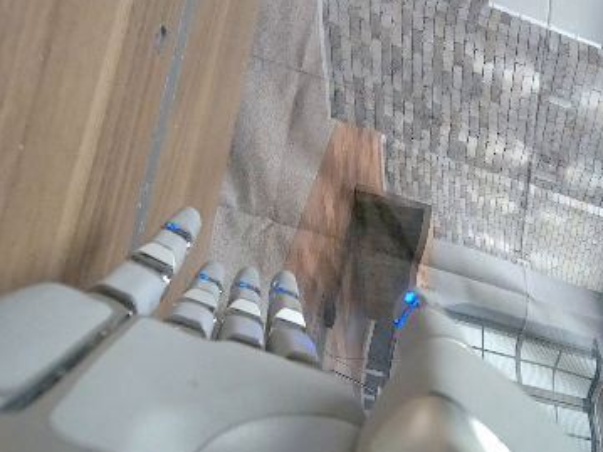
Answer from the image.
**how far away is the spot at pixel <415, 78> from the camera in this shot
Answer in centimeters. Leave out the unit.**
62.0

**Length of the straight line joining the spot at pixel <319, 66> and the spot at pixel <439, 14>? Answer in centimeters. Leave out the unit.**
23.8

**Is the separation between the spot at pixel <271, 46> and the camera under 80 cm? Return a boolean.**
true

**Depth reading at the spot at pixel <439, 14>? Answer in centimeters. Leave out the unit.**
65.4

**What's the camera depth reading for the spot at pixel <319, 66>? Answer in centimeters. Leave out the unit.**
59.9

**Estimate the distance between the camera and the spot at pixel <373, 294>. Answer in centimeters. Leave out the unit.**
54.4

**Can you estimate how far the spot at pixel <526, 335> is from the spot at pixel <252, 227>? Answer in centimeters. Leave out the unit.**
44.4

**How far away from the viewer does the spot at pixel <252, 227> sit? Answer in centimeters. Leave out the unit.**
54.3

